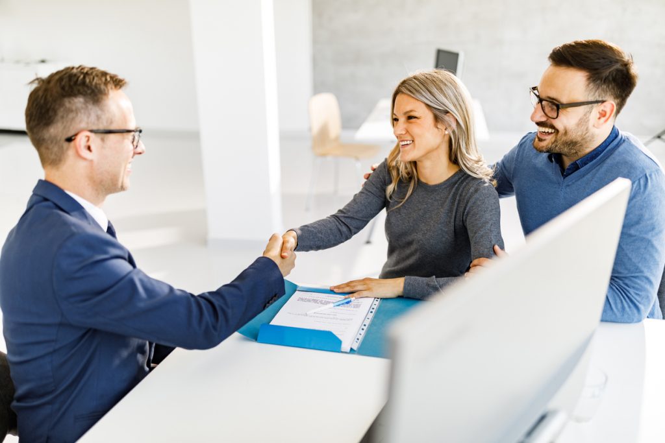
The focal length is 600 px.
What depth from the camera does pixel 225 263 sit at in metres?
3.75

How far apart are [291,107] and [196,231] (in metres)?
3.14

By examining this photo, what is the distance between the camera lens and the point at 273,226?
3.91 meters

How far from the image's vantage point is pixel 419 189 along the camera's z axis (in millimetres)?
1976

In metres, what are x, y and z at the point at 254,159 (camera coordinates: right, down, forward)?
(-0.49, -0.40, 3.79)

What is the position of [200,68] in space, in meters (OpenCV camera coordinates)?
(-0.81, -0.95, 3.68)

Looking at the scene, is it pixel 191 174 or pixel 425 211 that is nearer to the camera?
pixel 425 211

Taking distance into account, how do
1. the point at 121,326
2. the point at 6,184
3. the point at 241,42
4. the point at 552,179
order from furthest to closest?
the point at 6,184 > the point at 241,42 > the point at 552,179 > the point at 121,326

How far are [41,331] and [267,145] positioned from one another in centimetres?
261

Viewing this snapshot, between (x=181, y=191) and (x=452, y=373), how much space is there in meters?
4.91

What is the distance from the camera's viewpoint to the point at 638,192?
5.32 ft

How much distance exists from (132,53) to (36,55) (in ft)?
4.23

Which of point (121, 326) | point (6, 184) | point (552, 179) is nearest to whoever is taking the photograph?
point (121, 326)

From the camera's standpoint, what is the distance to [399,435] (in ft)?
1.79

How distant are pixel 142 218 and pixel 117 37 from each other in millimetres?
3497

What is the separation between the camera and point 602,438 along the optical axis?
46.2 inches

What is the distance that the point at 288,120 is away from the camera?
7.13 m

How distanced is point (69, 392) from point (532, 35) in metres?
6.28

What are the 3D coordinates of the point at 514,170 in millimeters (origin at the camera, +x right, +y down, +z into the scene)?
(623, -174, 2045)

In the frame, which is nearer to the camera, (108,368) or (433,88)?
(108,368)

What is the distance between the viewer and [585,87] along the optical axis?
1695 mm

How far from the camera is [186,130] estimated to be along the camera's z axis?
7262 mm
